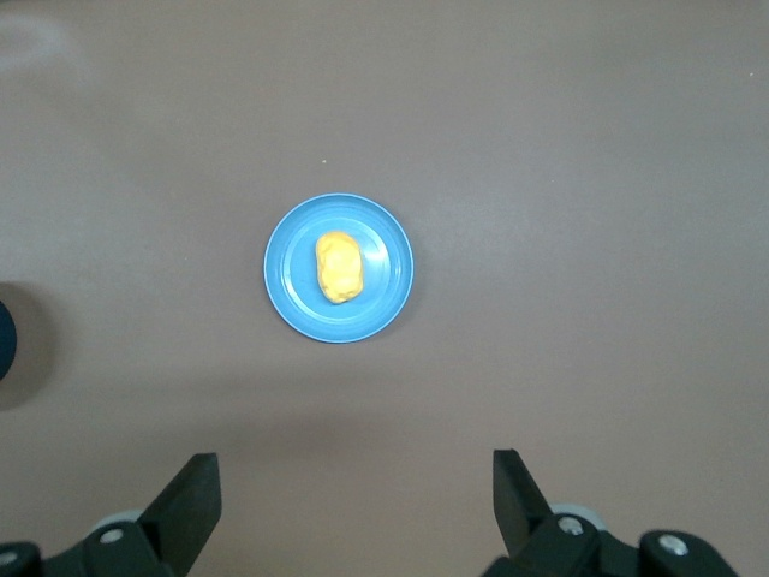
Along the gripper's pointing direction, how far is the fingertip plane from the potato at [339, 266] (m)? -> roughly 0.43 meters
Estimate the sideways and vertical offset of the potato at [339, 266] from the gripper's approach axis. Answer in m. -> left: 0.05 meters, then up: 0.04 meters
